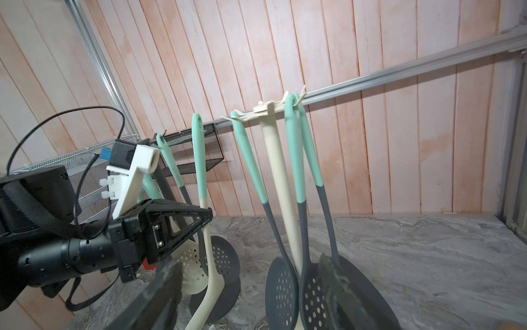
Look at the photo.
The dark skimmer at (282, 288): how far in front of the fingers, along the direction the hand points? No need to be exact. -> Roughly 13 cm
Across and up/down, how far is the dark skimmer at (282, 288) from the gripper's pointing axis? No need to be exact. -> 5 cm to the right / 23 cm down
